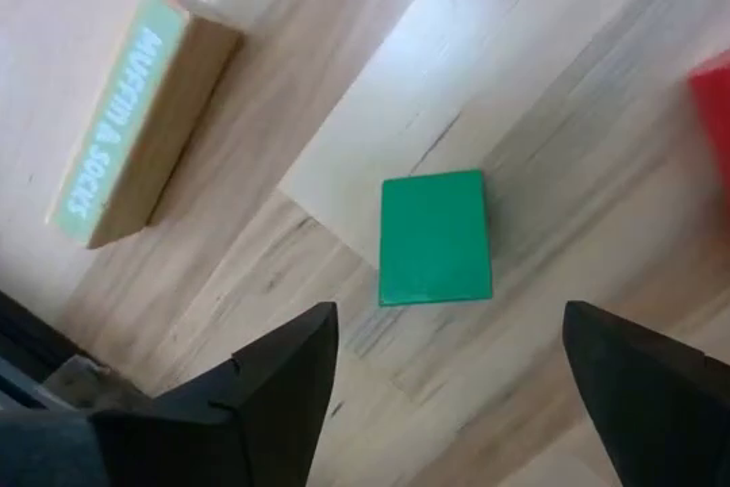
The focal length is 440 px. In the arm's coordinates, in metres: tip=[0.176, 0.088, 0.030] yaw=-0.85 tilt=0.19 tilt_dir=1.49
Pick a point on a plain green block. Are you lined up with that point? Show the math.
Plain green block: pixel (434, 237)
Where the gripper would land: (451, 311)
Gap right in the image ≈ -0.006 m
Gap up in the image ≈ 0.019 m
Image right, in the arm's axes = (cos(yaw), sin(yaw)) = (cos(-0.85), sin(-0.85)) = (0.660, -0.751)
Image up, in the arm's axes = (-sin(yaw), cos(yaw)) = (0.751, 0.660)
Move = gap right × image right + gap up × image up = -0.006 × (0.660, -0.751) + 0.019 × (0.751, 0.660) = (0.010, 0.017) m
Goal = tip + move = (0.176, 0.088) + (0.010, 0.017) = (0.186, 0.105) m
Distance to move = √(0.010² + 0.017²) = 0.01972 m
Lined up (within 0.02 m)? 0.01972 < 0.02, so yes
